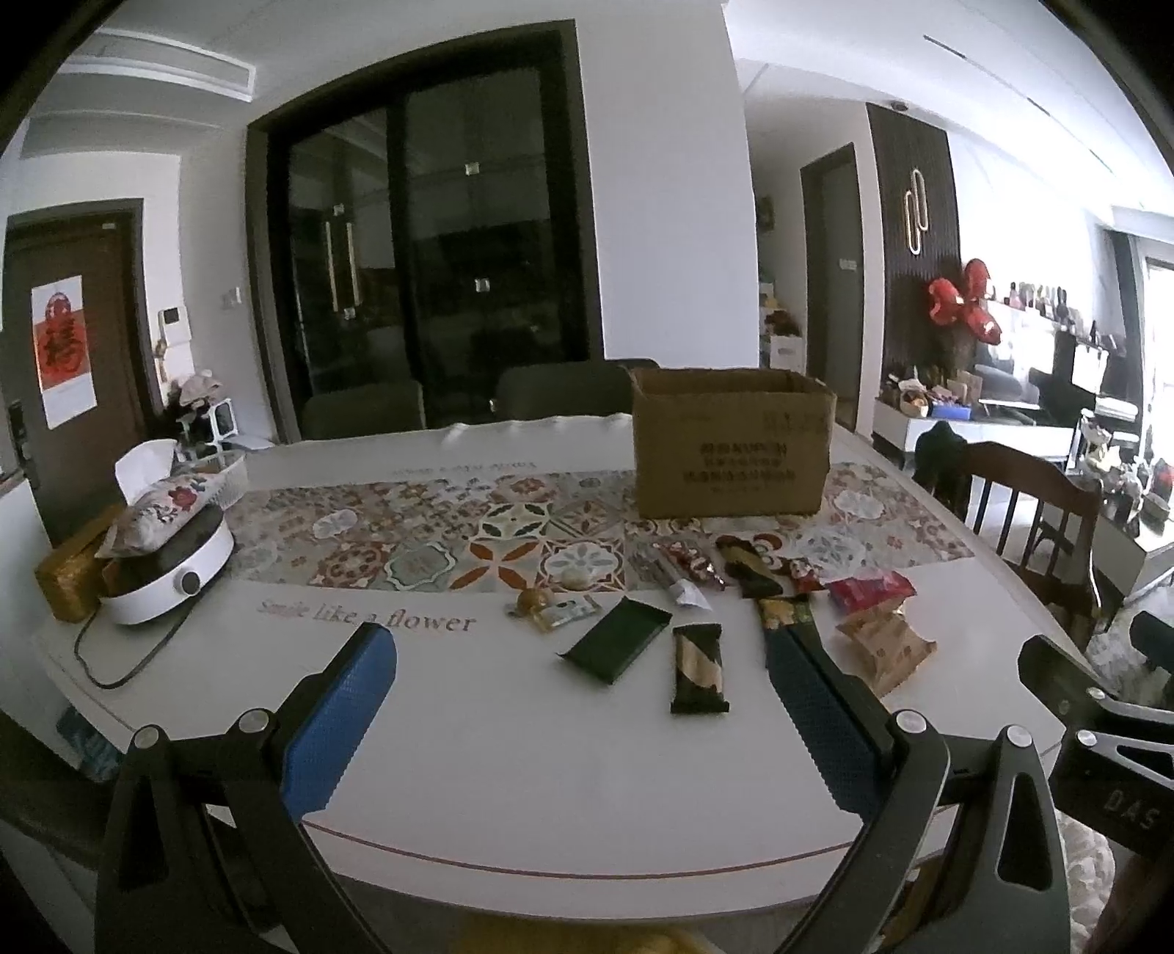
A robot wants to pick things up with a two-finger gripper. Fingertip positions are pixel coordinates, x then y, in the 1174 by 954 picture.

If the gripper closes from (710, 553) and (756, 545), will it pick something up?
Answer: Yes

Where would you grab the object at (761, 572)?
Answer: [[720, 573], [773, 565]]

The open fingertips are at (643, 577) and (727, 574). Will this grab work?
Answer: Yes

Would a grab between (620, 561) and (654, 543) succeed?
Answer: No

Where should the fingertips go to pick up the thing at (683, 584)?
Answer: [[655, 586], [720, 570]]

